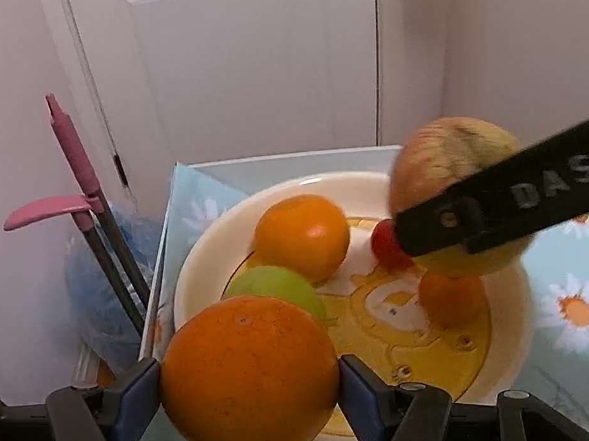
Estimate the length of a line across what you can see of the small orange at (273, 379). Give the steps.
Real span ~ 5.2 cm
Opposite edges: (159, 379), (339, 379)
Span in pixels = 339 - 159 = 180 px
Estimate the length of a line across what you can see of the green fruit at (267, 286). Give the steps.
Real span ~ 4.6 cm
Opposite edges: (234, 278), (322, 300)
Span in pixels = sqrt((322 - 234)**2 + (300 - 278)**2) = 91 px
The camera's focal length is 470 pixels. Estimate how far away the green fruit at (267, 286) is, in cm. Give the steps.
Distance from the camera = focal length * real span / span in pixels = 470 * 4.6 / 91 = 23.8 cm
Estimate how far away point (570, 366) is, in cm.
22.7
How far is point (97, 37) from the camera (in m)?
1.075
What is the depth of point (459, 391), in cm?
22.2
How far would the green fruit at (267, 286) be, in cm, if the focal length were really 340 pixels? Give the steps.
Distance from the camera = focal length * real span / span in pixels = 340 * 4.6 / 91 = 17.2 cm
